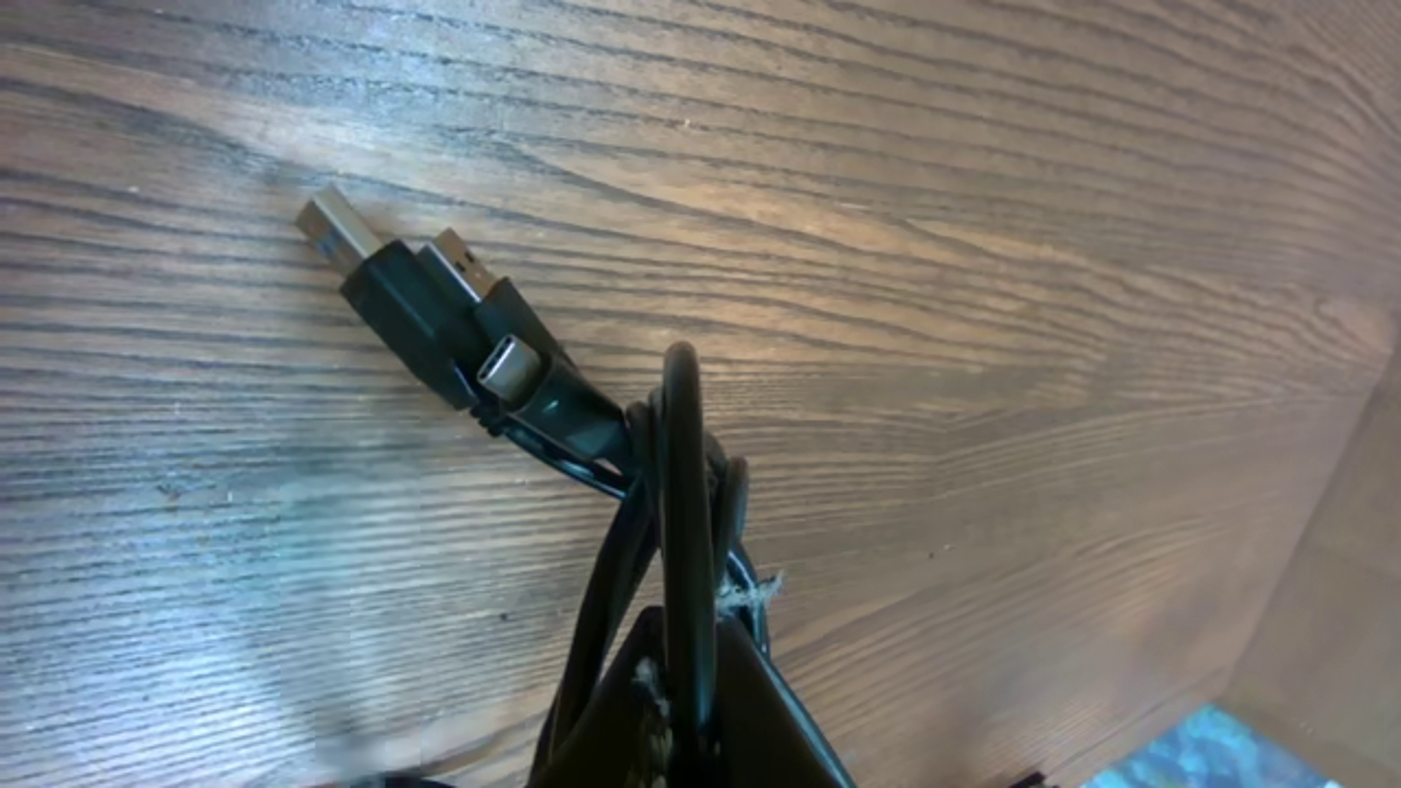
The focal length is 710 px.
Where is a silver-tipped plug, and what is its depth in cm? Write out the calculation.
Position in the image: (333, 226)
Opposite edges: (316, 249), (357, 212)
Size in the image = √((357 − 316)² + (249 − 212)²) = 55 px
True size ≈ 1.1 cm
Distance = focal length × true size / size in the image = 710 × 1.1 / 55 = 14.2 cm
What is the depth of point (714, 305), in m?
0.209
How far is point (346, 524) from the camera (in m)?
0.172
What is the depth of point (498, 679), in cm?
21.5
